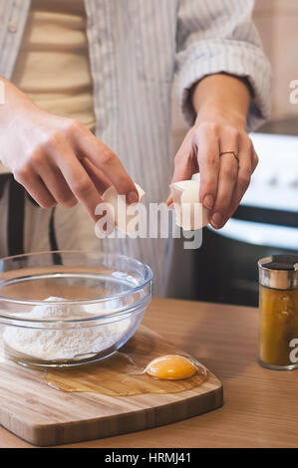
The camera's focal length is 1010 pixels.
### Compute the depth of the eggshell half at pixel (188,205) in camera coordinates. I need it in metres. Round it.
0.82 m

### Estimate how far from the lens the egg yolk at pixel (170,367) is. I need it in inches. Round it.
31 in

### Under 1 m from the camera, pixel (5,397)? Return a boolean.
True

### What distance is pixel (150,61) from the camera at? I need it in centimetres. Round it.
109 cm

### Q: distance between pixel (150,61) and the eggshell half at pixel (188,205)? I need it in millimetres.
317 mm

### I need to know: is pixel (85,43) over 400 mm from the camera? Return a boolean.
True

